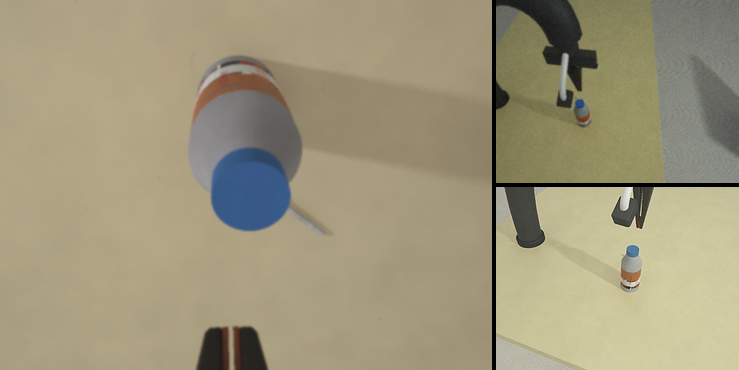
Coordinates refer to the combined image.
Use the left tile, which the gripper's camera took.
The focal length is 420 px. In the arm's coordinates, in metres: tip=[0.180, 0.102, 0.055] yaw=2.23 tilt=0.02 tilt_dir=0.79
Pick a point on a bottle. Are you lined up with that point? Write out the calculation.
Bottle: pixel (244, 143)
Going straight down, the gripper lands at: (227, 209)
Offset right in the picture ≈ 0.008 m
Offset up in the picture ≈ 0.019 m
Picture right, in the arm's axes = (cos(yaw), sin(yaw)) = (cos(2.23), sin(2.23)) = (-0.612, 0.790)
Picture up, in the arm's axes = (-sin(yaw), cos(yaw)) = (-0.790, -0.612)
Move = offset right × picture right + offset up × picture up = 0.008 × (-0.612, 0.790) + 0.019 × (-0.790, -0.612) = (-0.020, -0.005) m
Target = tip + move = (0.180, 0.102) + (-0.020, -0.005) = (0.160, 0.097) m
Length of the move = √((-0.020)² + (-0.005)²) = 0.021 m
Lined up (within 0.02 m)? 0.021 ≥ 0.02, so no
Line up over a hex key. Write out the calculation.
Hex key: pixel (305, 221)
Going straight down, the gripper lands at: (227, 209)
Offset right in the picture ≈ 0.059 m
Offset up in the picture ≈ -0.091 m
Picture right, in the arm's axes = (cos(yaw), sin(yaw)) = (cos(2.23), sin(2.23)) = (-0.612, 0.790)
Picture up, in the arm's axes = (-sin(yaw), cos(yaw)) = (-0.790, -0.612)
Move = offset right × picture right + offset up × picture up = 0.059 × (-0.612, 0.790) + (-0.091) × (-0.790, -0.612) = (0.036, 0.102) m
Target = tip + move = (0.180, 0.102) + (0.036, 0.102) = (0.216, 0.204) m
Length of the move = √(0.036² + 0.102²) = 0.108 m
Lined up before the move (within 0.02 m)? 0.108 ≥ 0.02, so no
